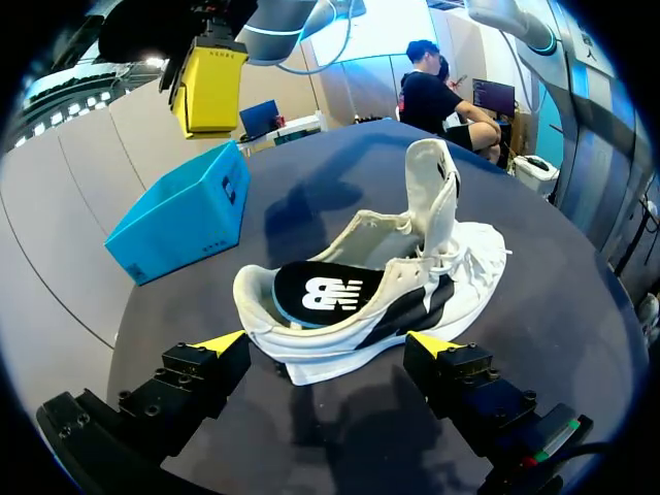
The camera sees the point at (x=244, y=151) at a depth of 168.8 cm.
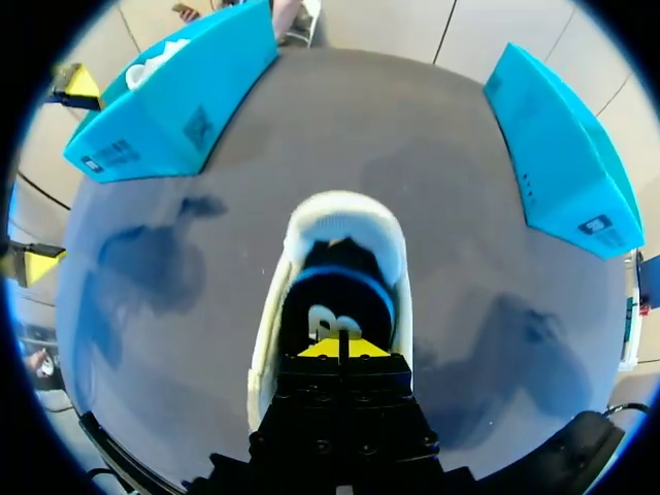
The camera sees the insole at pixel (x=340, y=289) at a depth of 8.9 cm.
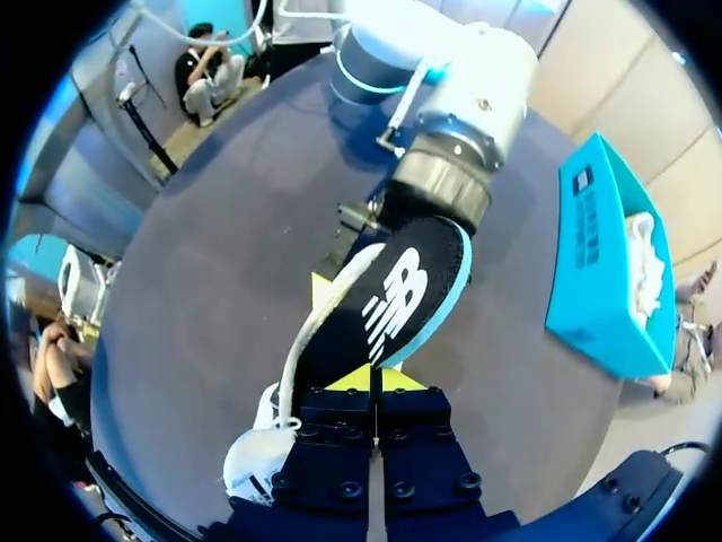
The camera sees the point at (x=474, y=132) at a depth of 15.5 cm.
